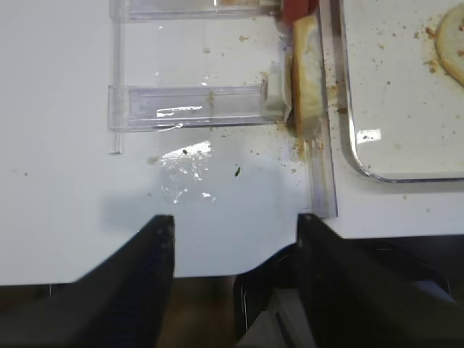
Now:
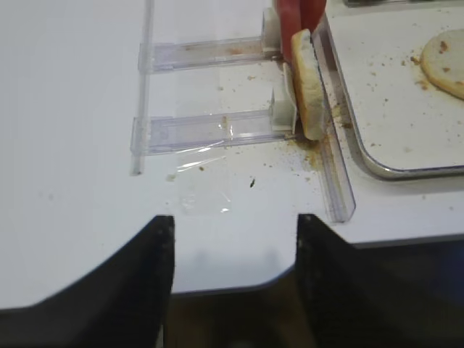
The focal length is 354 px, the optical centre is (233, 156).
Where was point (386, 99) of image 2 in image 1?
[388, 82]
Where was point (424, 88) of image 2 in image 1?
[432, 70]
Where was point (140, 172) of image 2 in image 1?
[118, 151]
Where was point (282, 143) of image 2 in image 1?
[271, 127]
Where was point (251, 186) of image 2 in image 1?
[236, 175]
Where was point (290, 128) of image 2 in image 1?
[282, 114]
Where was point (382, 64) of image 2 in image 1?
[393, 33]
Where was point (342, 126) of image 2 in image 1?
[337, 111]
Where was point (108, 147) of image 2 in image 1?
[82, 119]
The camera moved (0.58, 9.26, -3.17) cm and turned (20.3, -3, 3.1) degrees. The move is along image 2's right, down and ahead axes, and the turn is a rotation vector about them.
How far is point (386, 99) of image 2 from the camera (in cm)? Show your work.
In image 1: (388, 82)
Lens distortion: small
With the camera's turn undone = (388, 82) rotated by (-20.3, 3, -3.1) degrees = (407, 200)
Parallax in y = 200 − 99 = 101 px
Pixels from centre = 200 − 156 = 44 px
Depth = (focal length × move down − pixels from centre × move ahead) ÷ parallax = (354 × 9.26 − 44 × (-3.17)) ÷ 101 = (3278.04 − (-139.48)) ÷ 101 = 3417.52 ÷ 101 = 33.8 cm
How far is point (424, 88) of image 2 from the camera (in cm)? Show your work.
In image 1: (432, 70)
Lens distortion: small
With the camera's turn undone = (432, 70) rotated by (-20.3, 3, -3.1) degrees = (450, 185)
Parallax in y = 185 − 88 = 97 px
Pixels from centre = 185 − 156 = 29 px
Depth = (focal length × move down − pixels from centre × move ahead) ÷ parallax = (354 × 9.26 − 29 × (-3.17)) ÷ 97 = (3278.04 − (-91.93)) ÷ 97 = 3369.97 ÷ 97 = 34.7 cm
